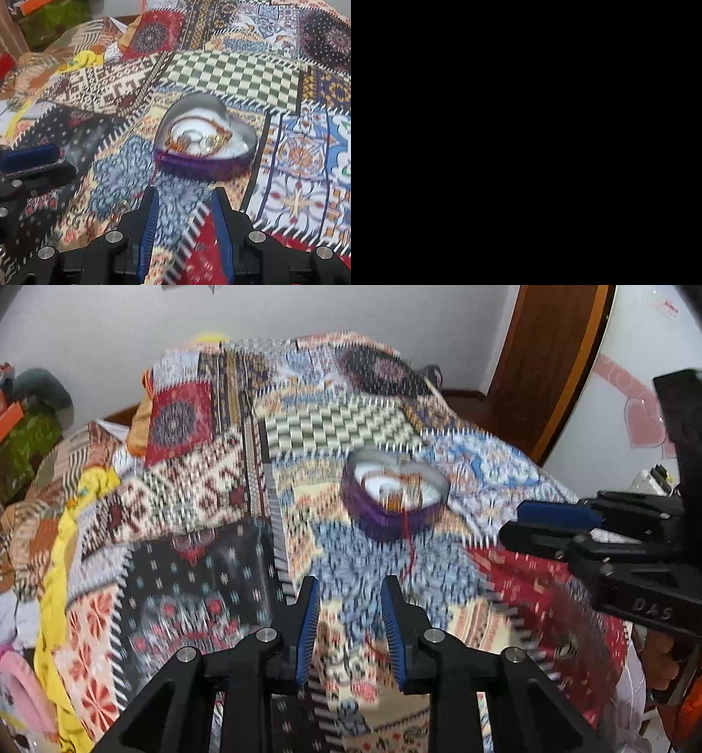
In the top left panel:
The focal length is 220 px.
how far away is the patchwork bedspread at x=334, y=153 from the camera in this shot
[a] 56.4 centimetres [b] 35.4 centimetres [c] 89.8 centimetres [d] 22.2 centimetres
d
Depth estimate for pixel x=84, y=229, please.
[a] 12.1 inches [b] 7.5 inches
b
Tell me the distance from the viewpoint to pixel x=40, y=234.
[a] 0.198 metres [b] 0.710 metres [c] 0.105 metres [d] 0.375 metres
a
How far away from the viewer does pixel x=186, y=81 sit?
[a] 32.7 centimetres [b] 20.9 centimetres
a
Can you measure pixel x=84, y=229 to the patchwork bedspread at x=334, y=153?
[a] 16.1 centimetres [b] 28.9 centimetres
b
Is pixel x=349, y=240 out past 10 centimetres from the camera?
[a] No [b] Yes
b
